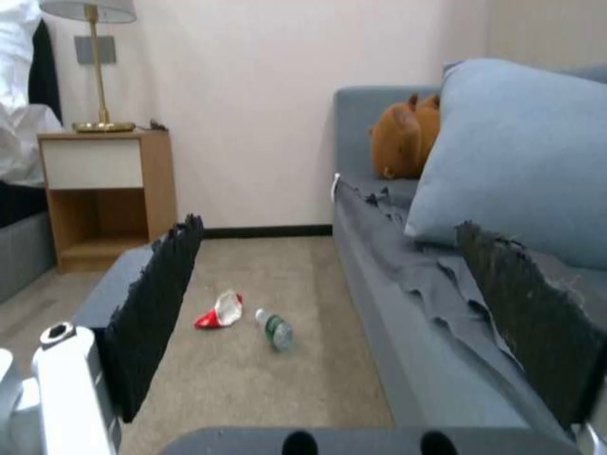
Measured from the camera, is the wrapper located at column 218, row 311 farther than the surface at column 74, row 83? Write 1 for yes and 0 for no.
0
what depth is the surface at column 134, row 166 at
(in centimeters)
Its depth is about 124 centimeters.
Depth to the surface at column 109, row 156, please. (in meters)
Close to 1.22 meters.
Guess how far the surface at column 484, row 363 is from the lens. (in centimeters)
Roughly 31 centimeters from the viewpoint.
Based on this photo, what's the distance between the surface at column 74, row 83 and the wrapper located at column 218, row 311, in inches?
It comes to 48 inches.
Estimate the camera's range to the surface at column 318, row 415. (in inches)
About 28 inches from the camera.
